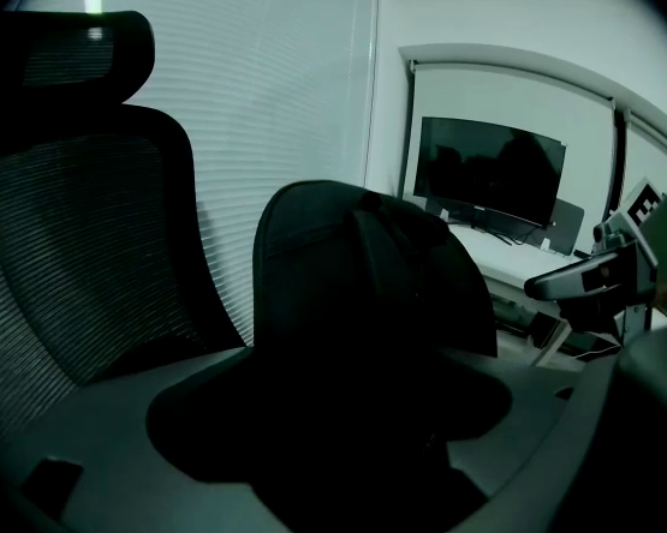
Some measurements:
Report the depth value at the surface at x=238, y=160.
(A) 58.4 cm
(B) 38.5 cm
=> B
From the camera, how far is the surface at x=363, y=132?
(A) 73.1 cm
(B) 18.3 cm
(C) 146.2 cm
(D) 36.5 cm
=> A
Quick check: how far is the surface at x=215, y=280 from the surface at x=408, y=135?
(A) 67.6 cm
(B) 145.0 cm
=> B
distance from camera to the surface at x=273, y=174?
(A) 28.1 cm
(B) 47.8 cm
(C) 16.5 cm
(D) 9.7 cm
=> B
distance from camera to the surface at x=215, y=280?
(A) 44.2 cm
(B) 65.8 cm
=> A
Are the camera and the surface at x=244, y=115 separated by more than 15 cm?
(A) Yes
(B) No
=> A
